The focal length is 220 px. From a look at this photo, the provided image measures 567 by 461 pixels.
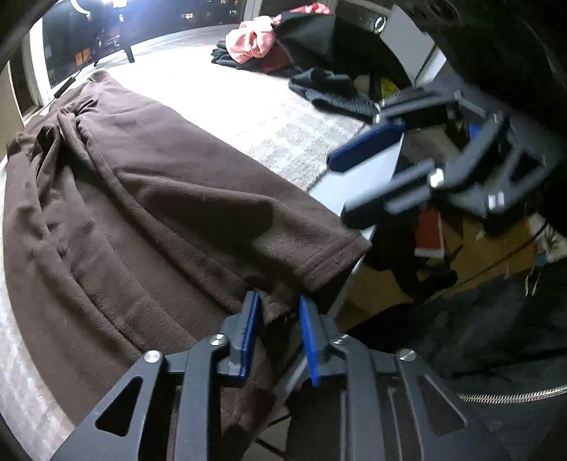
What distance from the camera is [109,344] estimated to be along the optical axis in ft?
0.282

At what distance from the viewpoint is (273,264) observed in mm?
115

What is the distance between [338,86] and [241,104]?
0.157m

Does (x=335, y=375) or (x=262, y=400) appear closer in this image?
(x=335, y=375)

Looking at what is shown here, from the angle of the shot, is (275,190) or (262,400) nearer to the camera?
(262,400)

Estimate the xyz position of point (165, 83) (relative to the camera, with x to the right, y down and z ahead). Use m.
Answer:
(-0.192, -0.259, 0.256)

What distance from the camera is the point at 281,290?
117mm

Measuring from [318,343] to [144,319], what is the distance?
0.306 ft

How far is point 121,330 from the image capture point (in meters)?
0.092

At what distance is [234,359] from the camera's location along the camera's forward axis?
65mm

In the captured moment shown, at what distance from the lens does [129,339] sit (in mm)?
92

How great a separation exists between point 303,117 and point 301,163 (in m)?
0.097

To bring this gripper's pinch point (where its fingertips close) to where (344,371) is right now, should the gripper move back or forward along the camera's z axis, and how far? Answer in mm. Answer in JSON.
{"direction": "back", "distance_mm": 70}

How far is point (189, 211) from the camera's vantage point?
0.116 meters

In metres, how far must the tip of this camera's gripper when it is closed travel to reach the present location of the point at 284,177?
0.112

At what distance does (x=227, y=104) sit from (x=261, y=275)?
0.773 feet

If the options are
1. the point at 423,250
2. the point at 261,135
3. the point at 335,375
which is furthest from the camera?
the point at 423,250

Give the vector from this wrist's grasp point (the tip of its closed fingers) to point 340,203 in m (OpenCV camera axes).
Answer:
(0.055, -0.068, 0.066)

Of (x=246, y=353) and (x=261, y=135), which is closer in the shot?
(x=246, y=353)

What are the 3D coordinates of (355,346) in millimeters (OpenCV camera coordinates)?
(26, 38, 67)

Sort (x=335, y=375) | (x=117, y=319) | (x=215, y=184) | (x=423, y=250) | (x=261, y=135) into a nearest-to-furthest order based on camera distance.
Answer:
(x=335, y=375), (x=117, y=319), (x=215, y=184), (x=261, y=135), (x=423, y=250)

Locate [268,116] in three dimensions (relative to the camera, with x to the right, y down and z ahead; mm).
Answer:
(-15, -151, 239)

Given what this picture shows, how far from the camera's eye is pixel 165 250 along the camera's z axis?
115mm

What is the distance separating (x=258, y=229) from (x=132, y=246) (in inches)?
3.25

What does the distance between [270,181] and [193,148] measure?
65mm

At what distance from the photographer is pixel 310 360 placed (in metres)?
0.070

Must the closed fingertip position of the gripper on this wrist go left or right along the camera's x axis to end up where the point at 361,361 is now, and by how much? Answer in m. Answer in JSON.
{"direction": "right", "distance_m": 0.027}
